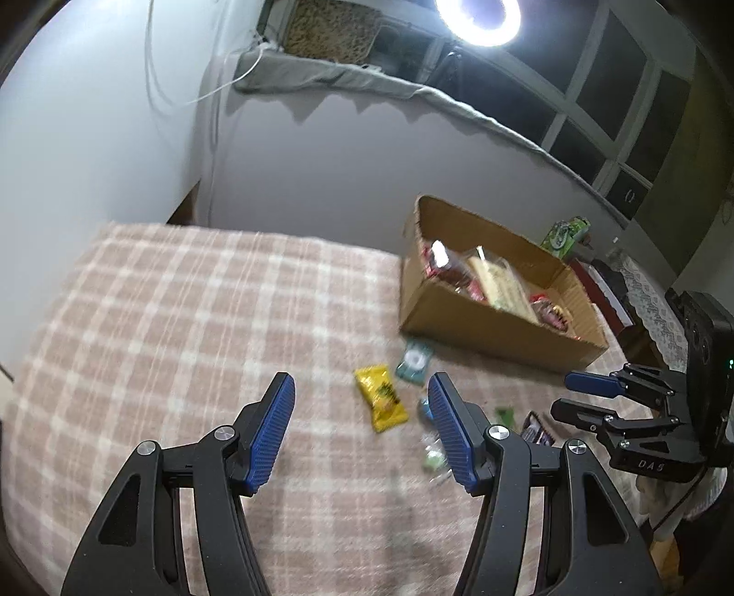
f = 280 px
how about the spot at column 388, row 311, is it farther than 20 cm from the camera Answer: yes
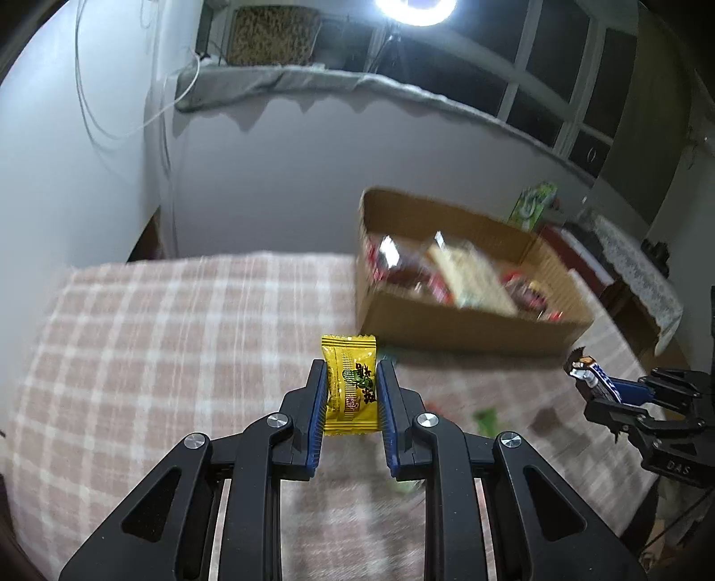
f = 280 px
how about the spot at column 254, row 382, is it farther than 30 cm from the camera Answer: no
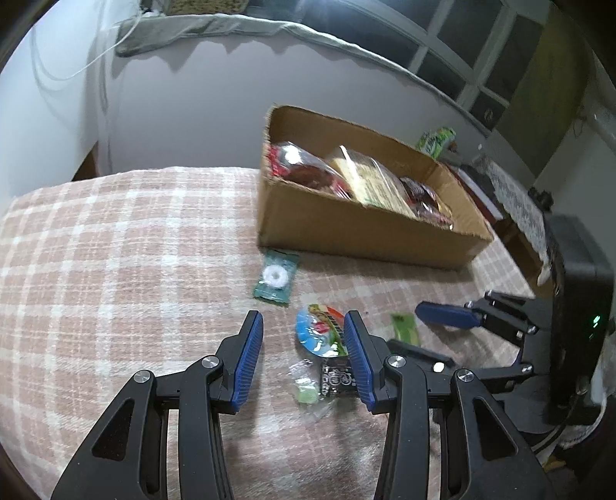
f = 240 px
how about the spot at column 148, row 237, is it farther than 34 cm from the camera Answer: no
